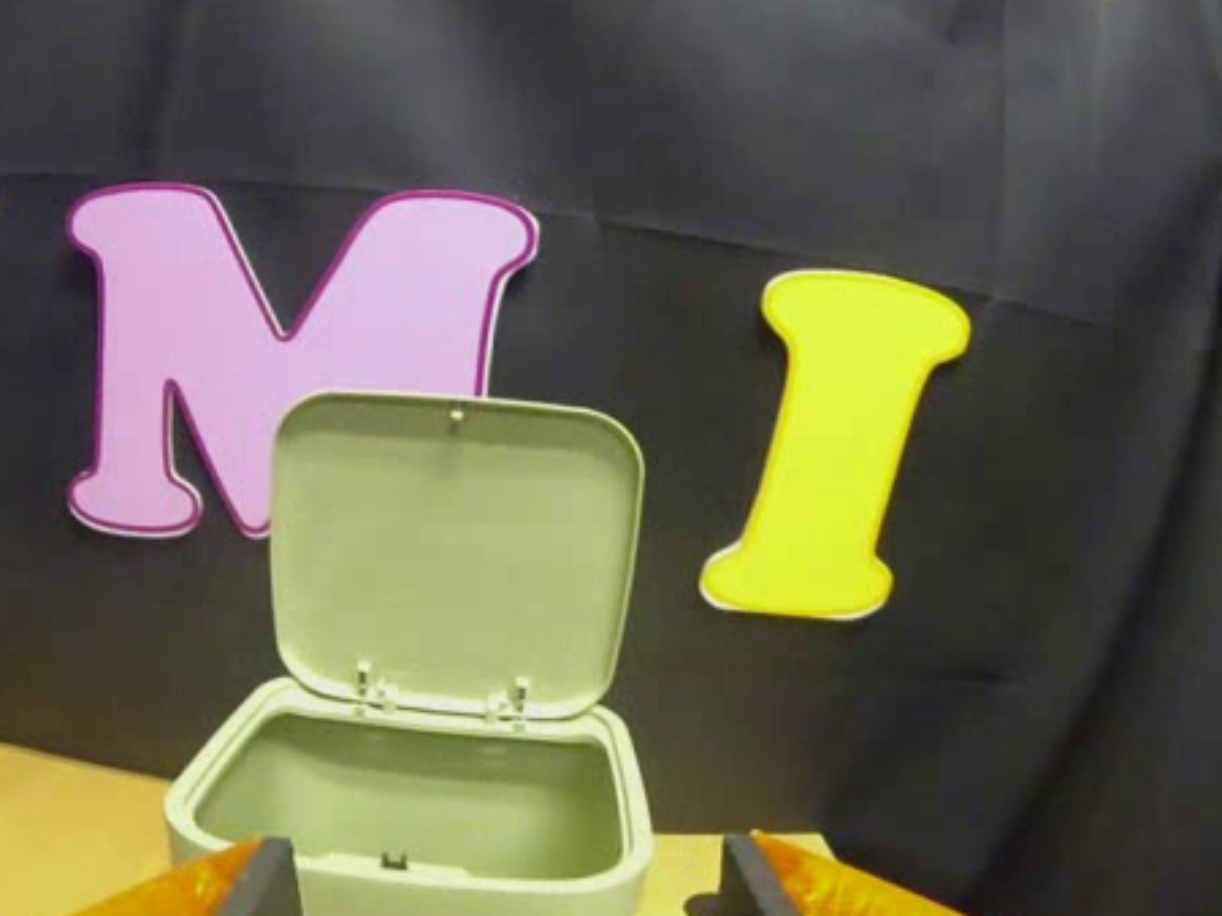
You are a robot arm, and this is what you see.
Determine the distance from the lid near (453, 543) to the pale green desktop bin near (429, 752).
Answer: It's about 158 mm.
What would you say the width of the lid near (453, 543) is?
Answer: 194 mm wide.
